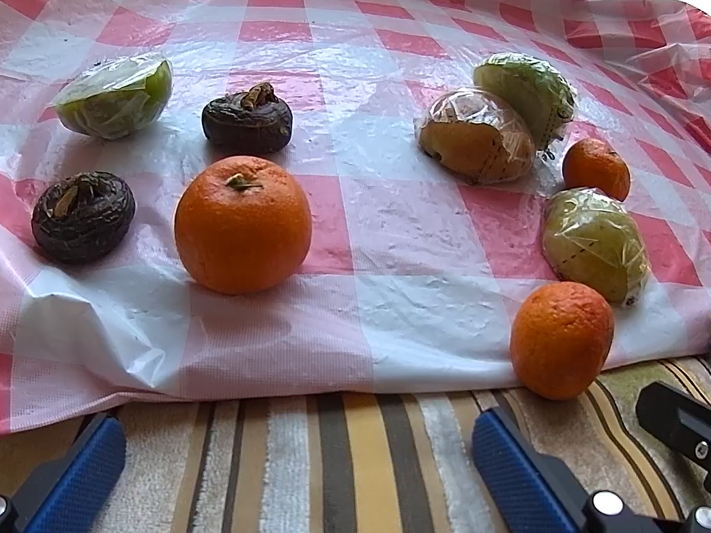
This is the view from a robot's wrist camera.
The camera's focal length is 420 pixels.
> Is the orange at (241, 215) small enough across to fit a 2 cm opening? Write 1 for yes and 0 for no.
0
